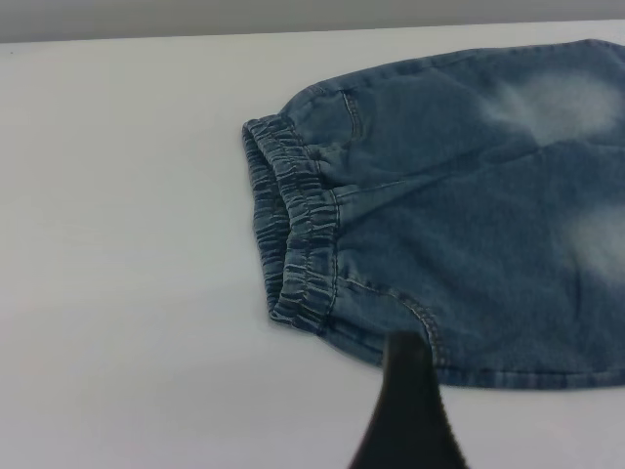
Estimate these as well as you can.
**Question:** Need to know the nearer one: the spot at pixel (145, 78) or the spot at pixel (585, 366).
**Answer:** Of the spot at pixel (145, 78) and the spot at pixel (585, 366), the camera is closer to the spot at pixel (585, 366).

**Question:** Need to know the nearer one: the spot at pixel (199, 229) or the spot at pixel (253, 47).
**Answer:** Of the spot at pixel (199, 229) and the spot at pixel (253, 47), the camera is closer to the spot at pixel (199, 229).

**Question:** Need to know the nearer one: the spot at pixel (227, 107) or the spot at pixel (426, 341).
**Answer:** Of the spot at pixel (227, 107) and the spot at pixel (426, 341), the camera is closer to the spot at pixel (426, 341).

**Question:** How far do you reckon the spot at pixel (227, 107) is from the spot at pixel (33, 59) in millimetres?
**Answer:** The direct distance between the spot at pixel (227, 107) and the spot at pixel (33, 59) works out to 212 mm.

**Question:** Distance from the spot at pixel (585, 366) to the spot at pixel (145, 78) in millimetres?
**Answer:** The segment joining the spot at pixel (145, 78) and the spot at pixel (585, 366) has a length of 483 mm.

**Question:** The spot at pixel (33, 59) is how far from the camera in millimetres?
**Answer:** From where the picture was taken, the spot at pixel (33, 59) is about 621 mm away.

